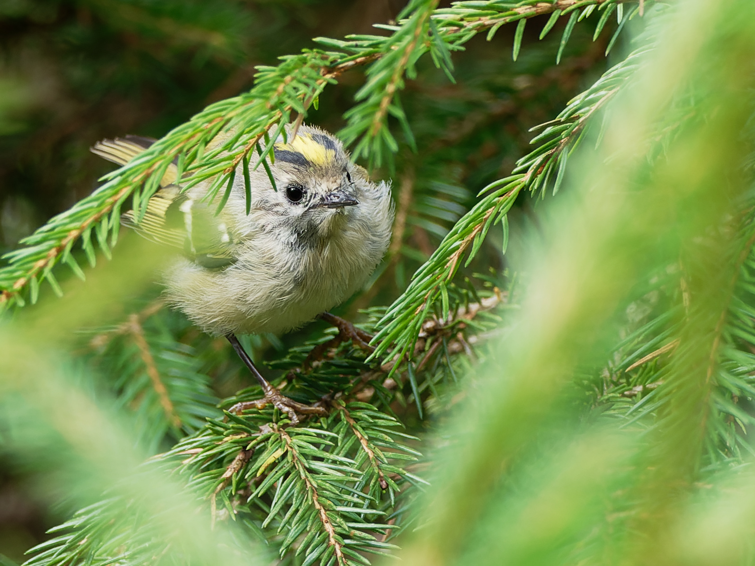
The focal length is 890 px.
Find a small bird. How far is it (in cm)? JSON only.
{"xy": [268, 243], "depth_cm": 20.3}
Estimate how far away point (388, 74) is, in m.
0.12
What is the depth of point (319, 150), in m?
0.21
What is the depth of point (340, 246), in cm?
19.9
